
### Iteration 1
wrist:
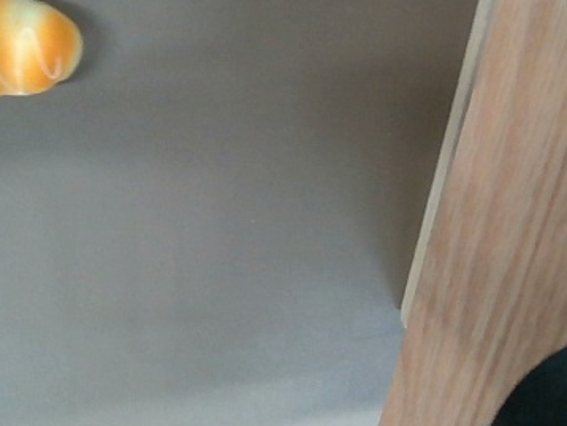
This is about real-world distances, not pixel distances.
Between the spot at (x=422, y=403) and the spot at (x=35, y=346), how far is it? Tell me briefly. About 28.5 cm.
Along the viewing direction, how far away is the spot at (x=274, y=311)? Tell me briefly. Somewhere near 42.9 cm.
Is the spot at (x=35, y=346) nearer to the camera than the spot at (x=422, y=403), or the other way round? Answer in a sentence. The spot at (x=422, y=403) is closer.

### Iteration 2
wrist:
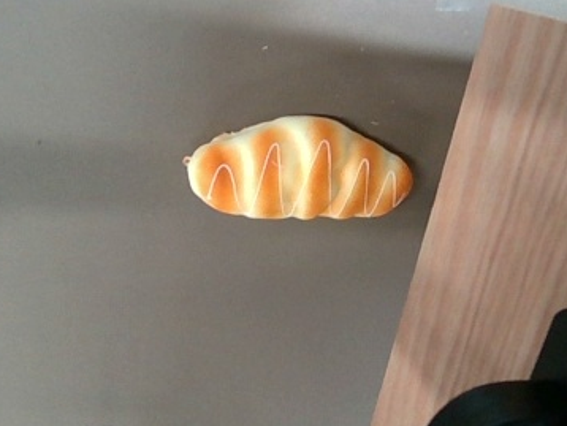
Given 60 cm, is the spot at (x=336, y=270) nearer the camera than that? yes
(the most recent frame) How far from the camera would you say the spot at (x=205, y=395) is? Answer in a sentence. Its depth is about 44.2 cm.
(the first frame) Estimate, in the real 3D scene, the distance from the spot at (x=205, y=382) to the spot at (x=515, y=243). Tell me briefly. Approximately 34.1 cm.
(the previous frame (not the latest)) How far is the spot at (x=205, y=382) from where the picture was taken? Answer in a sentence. I'd estimate 45.6 cm.
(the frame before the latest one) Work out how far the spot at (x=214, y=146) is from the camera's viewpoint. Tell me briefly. Roughly 35.0 cm from the viewpoint.
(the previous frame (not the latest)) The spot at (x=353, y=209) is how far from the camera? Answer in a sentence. I'd estimate 39.4 cm.
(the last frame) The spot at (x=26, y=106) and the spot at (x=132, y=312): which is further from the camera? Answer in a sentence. The spot at (x=132, y=312) lies farther out.
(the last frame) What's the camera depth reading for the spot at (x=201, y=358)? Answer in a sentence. It's about 42.9 cm away.
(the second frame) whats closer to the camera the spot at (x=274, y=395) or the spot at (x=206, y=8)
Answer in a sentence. The spot at (x=206, y=8) sits closer.
